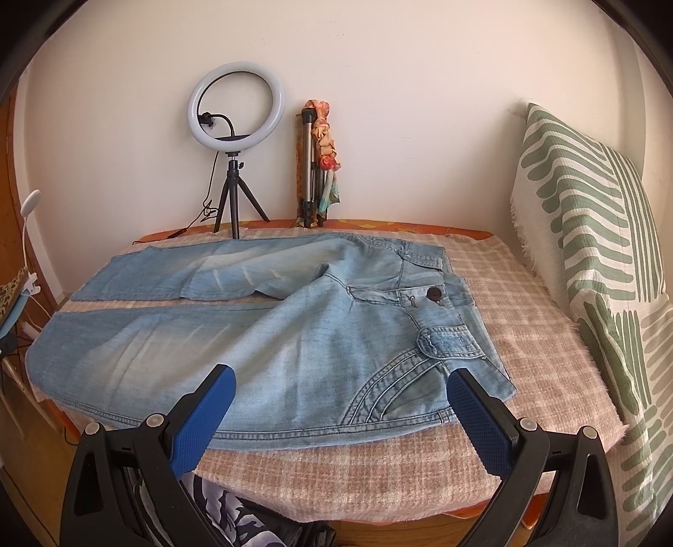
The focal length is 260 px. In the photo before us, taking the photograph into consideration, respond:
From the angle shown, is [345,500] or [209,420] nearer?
[209,420]

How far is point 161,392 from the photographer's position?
9.61 inches

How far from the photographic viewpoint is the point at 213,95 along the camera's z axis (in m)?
0.482

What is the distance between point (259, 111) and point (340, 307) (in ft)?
1.828

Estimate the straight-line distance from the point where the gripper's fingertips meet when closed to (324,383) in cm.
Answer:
15.6

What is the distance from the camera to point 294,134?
0.572 m

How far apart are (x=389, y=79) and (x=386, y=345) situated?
2.015 feet

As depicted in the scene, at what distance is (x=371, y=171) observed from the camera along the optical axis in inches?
24.53

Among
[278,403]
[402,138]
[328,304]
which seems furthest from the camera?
[402,138]

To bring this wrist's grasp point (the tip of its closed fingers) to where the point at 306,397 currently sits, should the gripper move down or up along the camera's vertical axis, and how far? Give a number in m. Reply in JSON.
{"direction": "down", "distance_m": 0.074}

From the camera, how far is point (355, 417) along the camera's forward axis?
0.769 feet

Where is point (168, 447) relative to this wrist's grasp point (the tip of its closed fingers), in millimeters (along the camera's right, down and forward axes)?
(-50, 8, -77)

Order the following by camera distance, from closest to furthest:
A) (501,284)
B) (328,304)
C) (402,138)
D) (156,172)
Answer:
(328,304)
(501,284)
(402,138)
(156,172)

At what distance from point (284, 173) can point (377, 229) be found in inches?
11.50

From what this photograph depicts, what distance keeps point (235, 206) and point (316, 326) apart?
438 mm

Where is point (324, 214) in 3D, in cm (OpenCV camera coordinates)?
(-4.0, -19.7, 64.4)

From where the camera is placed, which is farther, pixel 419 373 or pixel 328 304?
pixel 328 304

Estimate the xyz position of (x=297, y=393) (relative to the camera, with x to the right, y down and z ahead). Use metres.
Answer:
(-0.045, 0.108, 0.260)

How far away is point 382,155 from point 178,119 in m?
0.611

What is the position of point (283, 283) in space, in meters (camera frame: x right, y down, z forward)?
(-0.089, -0.014, 0.406)

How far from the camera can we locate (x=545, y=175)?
0.434 m

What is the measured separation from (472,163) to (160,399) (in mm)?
822

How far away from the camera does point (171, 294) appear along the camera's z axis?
1.333ft

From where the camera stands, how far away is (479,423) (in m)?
0.072

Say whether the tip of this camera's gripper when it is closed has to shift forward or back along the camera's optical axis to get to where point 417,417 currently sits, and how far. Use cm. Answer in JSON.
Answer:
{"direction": "forward", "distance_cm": 9.5}

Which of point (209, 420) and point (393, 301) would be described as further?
point (393, 301)

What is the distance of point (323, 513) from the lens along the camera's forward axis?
0.565 feet
